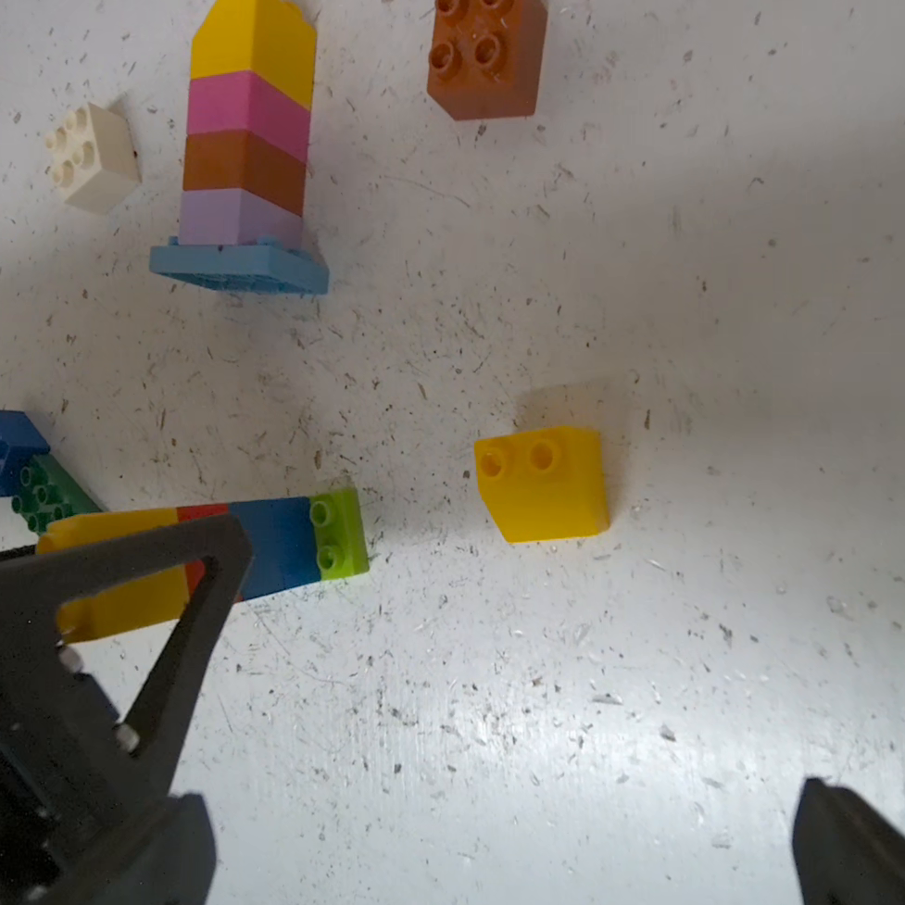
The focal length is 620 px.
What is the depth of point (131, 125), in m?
0.298
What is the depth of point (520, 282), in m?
0.216
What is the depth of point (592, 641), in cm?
20.8
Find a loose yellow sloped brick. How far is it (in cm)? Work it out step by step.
Pixel: (538, 485)
Endpoints: (535, 431), (548, 540)
Span in the image = sqrt((548 - 535)^2 + (540 - 431)^2) = 110 px
Real span ≈ 3.4 cm
Distance = focal length * real span / span in the image = 620 * 3.4 / 110 = 19.2 cm
